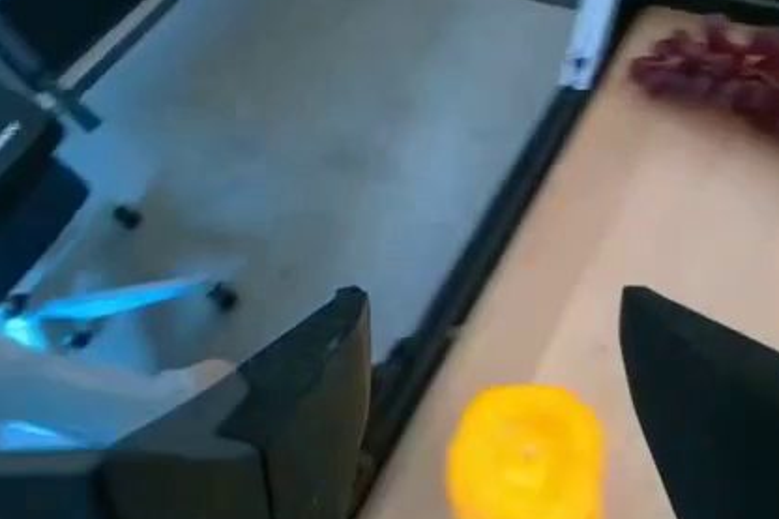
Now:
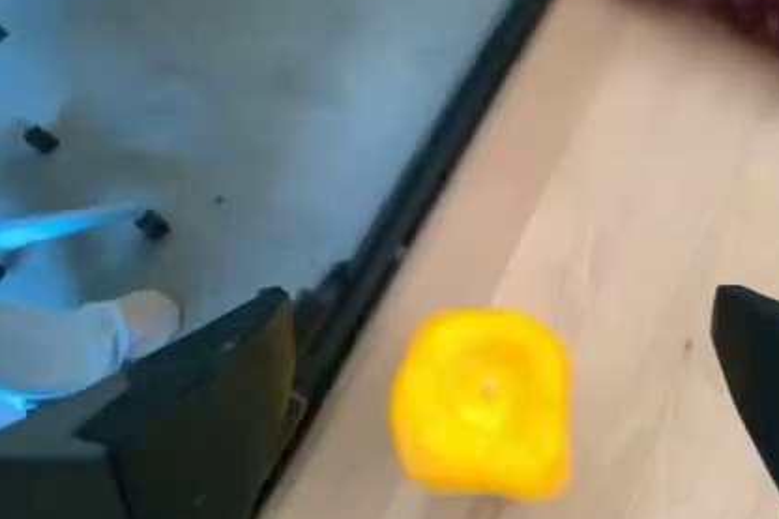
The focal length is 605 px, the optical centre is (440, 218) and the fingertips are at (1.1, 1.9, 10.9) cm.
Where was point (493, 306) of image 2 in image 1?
[536, 381]
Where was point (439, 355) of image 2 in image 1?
[488, 422]
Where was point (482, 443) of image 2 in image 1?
[525, 500]
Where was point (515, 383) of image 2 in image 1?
[554, 449]
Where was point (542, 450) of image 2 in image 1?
[578, 506]
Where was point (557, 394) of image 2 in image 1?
[590, 456]
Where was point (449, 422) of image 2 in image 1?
[496, 481]
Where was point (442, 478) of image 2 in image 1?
out of view
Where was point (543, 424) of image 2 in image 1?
[579, 483]
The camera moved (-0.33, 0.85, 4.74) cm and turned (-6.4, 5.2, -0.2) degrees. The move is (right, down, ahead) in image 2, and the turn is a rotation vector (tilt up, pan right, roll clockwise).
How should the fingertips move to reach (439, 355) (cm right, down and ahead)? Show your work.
Match in image 1: (488, 422)
Lens distortion: small
With the camera's turn undone = (488, 422) rotated by (6.4, -5.2, 0.2) degrees = (432, 349)
Parallax in x = 432 − 439 = -7 px, too small to triangulate
Depth ≈ 22.4 cm
Right of the camera = (x − centre x) × depth / focal length = (439 − 440) × 22.4 / 605 = 0.0 cm
Down from the camera = (y − centre y) × depth / focal length = (355 − 218) × 22.4 / 605 = 5.1 cm
From the fingertips = (right, down, depth) − fingertips = (0.0, 5.1, 22.4) − (1.1, 1.9, 10.9) = (-1.1, 3.2, 11.5) cm
Between the fingers? no
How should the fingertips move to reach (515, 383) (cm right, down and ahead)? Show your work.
Match in image 1: (554, 449)
Lens distortion: small
With the camera's turn undone = (554, 449) rotated by (6.4, -5.2, 0.2) degrees = (494, 372)
Parallax in x = 494 − 515 = -21 px
Pixels from centre = 494 − 440 = 54 px
Depth = (focal length × move right − pixels from centre × move ahead) / parallax = (605 × (-0.33) − 54 × 4.74) / (-21) = (-199.65 − 255.96) / (-21) = -455.61 / (-21) = 21.7 cm
Right of the camera = (x − centre x) × depth / focal length = (515 − 440) × 21.7 / 605 = 2.7 cm
Down from the camera = (y − centre y) × depth / focal length = (383 − 218) × 21.7 / 605 = 5.9 cm
From the fingertips = (right, down, depth) − fingertips = (2.7, 5.9, 21.7) − (1.1, 1.9, 10.9) = (1.6, 4.0, 10.8) cm
Between the fingers? no
